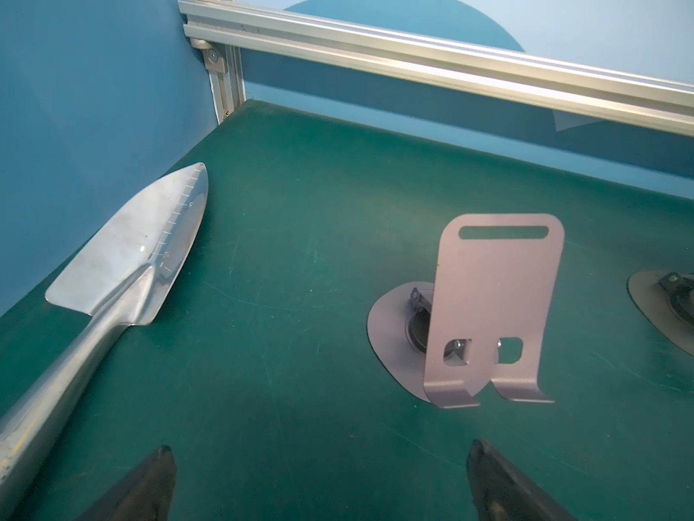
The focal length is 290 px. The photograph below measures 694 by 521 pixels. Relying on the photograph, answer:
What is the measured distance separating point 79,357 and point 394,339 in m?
0.184

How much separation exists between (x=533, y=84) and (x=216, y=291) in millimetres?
328

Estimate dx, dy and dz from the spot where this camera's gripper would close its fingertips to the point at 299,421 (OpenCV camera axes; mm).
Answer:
(-17, 23, 63)

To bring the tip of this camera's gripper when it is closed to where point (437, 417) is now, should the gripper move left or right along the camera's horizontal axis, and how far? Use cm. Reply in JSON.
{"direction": "right", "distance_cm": 6.1}

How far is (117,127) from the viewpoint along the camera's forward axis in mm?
267

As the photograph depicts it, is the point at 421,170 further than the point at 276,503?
Yes

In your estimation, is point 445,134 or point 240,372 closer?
point 240,372

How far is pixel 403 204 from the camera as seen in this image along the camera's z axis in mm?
290

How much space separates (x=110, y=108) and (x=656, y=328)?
0.476m

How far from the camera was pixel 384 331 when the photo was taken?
0.196m

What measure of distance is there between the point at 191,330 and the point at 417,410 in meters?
0.146

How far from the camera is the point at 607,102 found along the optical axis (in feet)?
0.967

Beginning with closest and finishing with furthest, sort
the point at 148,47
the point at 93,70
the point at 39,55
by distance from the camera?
the point at 39,55, the point at 93,70, the point at 148,47

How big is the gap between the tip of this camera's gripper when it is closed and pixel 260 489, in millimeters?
68

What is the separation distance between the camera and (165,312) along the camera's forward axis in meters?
0.181

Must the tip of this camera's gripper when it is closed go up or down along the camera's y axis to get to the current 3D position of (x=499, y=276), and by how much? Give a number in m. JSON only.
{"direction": "up", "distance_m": 0.052}

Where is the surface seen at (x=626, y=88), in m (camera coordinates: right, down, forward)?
(0.234, -0.134, 0.288)

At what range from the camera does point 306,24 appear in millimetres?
312

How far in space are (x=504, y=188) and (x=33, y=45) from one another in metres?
0.411

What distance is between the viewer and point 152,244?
0.193m

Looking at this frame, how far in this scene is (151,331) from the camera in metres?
0.171

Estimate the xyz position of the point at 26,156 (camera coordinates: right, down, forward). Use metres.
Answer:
(-0.236, -0.072, 0.199)

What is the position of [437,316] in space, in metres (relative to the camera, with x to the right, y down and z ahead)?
(0.040, 0.025, 0.136)

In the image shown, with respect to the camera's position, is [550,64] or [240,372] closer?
[240,372]

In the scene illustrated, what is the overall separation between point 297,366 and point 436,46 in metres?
0.298

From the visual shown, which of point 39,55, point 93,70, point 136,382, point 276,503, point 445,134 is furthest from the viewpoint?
point 445,134

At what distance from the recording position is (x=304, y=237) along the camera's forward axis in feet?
0.799
